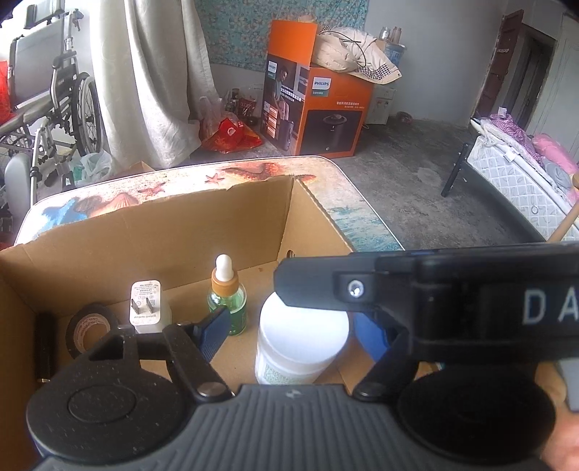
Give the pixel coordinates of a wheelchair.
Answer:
(54, 102)

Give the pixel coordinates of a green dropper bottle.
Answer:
(228,304)

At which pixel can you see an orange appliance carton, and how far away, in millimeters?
(326,109), 1242 millimeters

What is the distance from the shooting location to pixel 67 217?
1.036ft

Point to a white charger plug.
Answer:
(146, 308)

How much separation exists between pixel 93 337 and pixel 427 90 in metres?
3.10

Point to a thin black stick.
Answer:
[45,343]

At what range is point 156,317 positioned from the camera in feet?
0.66

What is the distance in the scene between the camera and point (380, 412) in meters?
0.05

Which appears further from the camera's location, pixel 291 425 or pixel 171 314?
pixel 171 314

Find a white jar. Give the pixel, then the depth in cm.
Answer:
[300, 347], 14.3 cm

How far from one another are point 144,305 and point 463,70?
3.53 meters

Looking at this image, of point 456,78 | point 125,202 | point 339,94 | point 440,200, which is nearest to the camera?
point 125,202

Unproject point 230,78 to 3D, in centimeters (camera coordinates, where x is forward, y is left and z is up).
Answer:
(155.9, 42.0, 112.8)

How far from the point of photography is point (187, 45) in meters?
0.86

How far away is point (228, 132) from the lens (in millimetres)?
1288

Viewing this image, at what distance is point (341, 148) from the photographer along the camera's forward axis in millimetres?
1495

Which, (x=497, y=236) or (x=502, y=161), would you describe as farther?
(x=497, y=236)

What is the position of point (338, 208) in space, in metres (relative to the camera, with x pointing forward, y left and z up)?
(0.416, -0.072, 0.057)

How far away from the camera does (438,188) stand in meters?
1.52

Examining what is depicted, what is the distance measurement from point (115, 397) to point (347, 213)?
0.39 metres

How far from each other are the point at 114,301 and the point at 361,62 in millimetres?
1424

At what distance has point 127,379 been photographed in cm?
5.6
